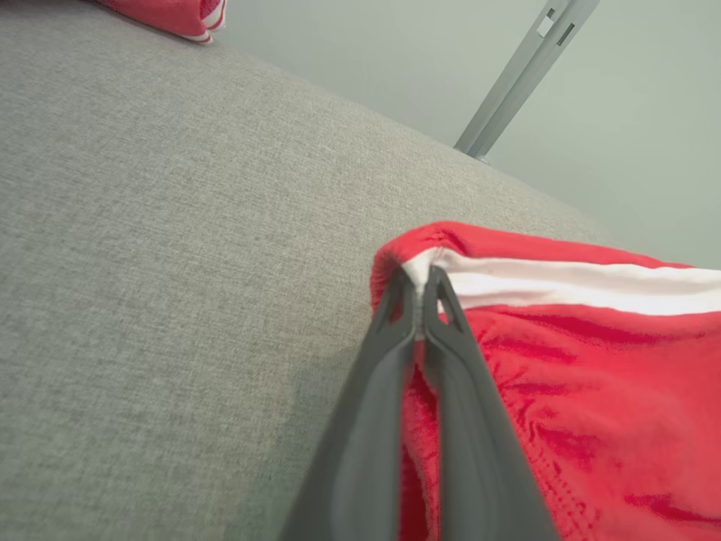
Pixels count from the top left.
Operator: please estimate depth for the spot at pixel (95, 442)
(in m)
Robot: roughly 0.115 meters
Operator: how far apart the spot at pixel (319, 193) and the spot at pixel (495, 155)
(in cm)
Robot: roughly 57.7 centimeters
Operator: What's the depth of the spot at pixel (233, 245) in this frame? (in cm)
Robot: roughly 17.2 centimeters
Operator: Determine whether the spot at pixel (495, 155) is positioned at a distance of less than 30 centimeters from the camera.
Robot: no
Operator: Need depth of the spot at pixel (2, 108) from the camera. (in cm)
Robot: roughly 17.4 centimeters
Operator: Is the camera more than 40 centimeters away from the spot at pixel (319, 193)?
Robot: no
